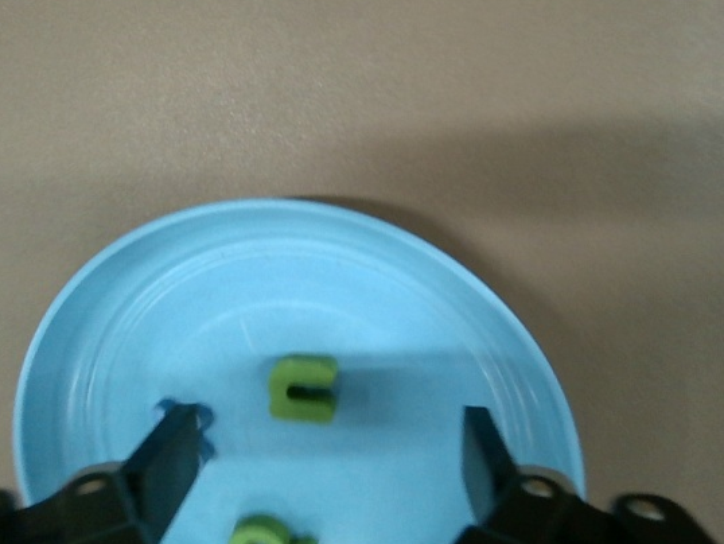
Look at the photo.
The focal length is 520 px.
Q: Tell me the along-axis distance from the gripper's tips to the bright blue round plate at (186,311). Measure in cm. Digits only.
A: 3.3
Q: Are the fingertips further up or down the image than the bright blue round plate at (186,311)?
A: Down.
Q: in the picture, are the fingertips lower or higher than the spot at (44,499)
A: Higher.
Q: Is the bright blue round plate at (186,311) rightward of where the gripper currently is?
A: Nope.
